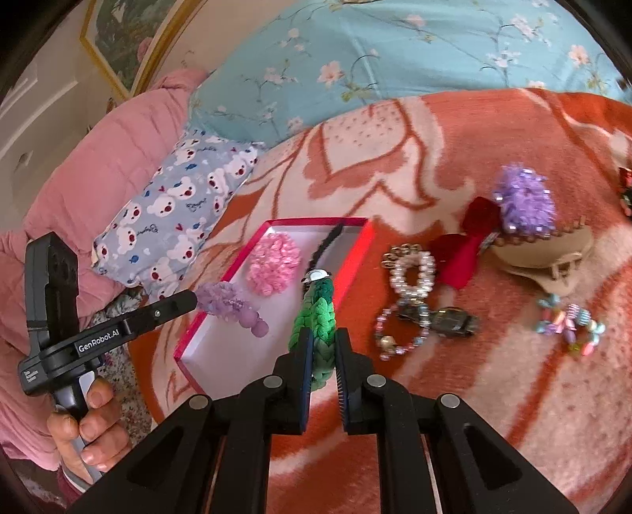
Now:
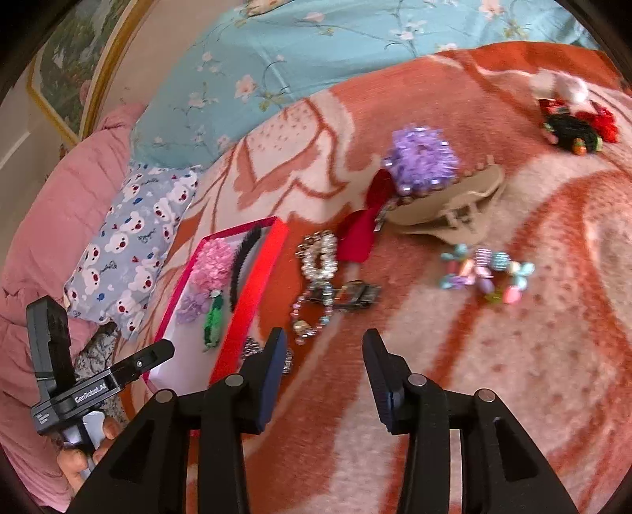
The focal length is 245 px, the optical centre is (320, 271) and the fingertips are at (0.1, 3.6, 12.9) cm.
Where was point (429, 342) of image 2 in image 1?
[523, 380]
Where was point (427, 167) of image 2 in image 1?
[533, 212]
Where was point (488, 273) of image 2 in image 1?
[573, 326]
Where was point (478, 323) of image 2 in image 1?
[561, 368]
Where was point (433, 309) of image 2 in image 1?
[528, 349]
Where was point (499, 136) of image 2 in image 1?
[586, 195]
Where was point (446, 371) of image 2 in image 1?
[535, 406]
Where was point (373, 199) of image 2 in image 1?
[474, 228]
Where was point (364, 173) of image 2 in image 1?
[456, 194]
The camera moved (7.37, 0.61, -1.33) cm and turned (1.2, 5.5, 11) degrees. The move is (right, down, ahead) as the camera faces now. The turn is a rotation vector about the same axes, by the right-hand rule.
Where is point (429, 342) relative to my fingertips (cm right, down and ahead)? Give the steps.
In image 1: (523, 380)
Lens distortion: too large to triangulate
Depth ≈ 13.7 cm
Right of the camera ≈ 6.7 cm
Down from the camera ≈ 4.5 cm
From the fingertips = (right, down, depth) - fingertips = (6.7, 4.5, 13.7) - (0.1, 3.6, 12.9) = (6.6, 0.9, 0.8) cm
Between the fingers? no
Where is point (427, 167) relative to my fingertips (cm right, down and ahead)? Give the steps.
In image 1: (533, 212)
Lens distortion: too large to triangulate
Depth ≈ 18.8 cm
Right of the camera ≈ 9.5 cm
Down from the camera ≈ -9.2 cm
From the fingertips = (right, down, depth) - fingertips = (9.5, -9.2, 18.8) - (0.1, 3.6, 12.9) = (9.4, -12.8, 5.9) cm
Between the fingers? no
